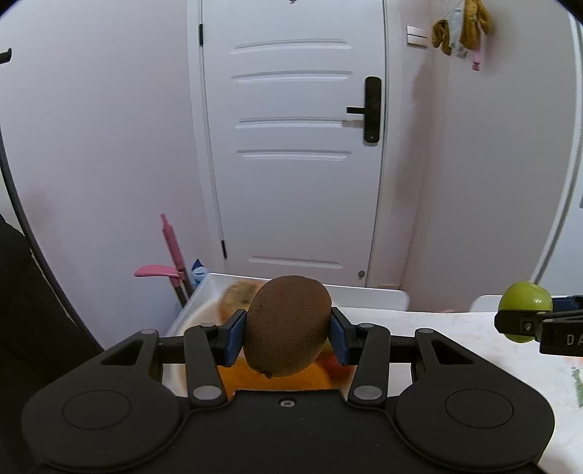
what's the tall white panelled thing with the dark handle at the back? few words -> a white door
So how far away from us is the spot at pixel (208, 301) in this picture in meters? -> 0.323 metres
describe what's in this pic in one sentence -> A black gripper has a faceted amber-brown round object between its fingers, with blurry orange and white items behind it, a green round object off to the right and a white door in the background.
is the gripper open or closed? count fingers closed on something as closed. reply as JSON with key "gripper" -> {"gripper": "closed"}
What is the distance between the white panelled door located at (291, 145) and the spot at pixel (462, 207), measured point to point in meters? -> 0.729 metres
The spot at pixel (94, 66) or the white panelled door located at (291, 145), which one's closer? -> the spot at pixel (94, 66)
